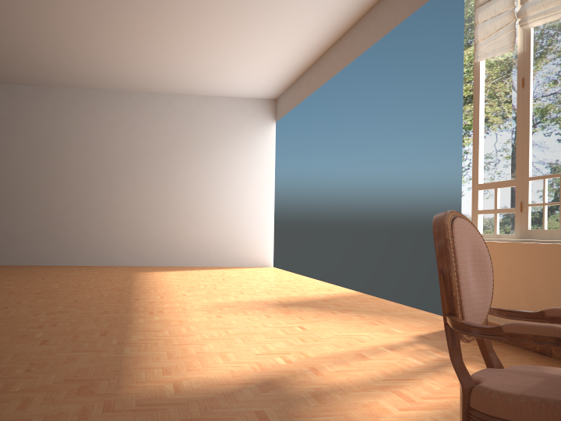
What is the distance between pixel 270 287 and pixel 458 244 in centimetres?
856

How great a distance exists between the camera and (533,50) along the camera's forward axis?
5.47 m

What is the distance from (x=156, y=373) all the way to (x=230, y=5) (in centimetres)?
682

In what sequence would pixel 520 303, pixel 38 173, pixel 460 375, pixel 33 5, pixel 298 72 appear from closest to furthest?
pixel 460 375 → pixel 520 303 → pixel 33 5 → pixel 298 72 → pixel 38 173

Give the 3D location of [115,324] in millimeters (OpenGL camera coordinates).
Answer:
(-1465, -1015, -6121)

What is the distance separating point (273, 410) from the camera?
10.8 feet

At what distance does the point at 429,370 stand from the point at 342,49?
302 inches

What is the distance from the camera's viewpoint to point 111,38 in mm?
11516

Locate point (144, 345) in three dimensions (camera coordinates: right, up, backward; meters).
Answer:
(-1.00, -0.99, -5.04)

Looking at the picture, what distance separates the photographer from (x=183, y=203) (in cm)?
1604

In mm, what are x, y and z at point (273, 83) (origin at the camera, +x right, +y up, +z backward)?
(-141, 2703, -14730)

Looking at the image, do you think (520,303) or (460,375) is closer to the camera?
(460,375)

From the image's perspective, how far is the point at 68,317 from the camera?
654 cm

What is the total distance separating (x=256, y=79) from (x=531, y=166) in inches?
377

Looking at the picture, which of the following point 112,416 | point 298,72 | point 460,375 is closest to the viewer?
point 460,375

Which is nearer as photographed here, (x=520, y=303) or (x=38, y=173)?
(x=520, y=303)

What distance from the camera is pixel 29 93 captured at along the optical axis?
1544 cm

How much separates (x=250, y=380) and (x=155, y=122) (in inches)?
500

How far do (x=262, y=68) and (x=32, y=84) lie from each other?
546 cm

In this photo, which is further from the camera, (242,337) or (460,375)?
(242,337)

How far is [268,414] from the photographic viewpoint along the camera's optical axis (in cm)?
321

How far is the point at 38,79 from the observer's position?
14740 mm

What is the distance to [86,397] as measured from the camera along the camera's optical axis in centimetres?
347
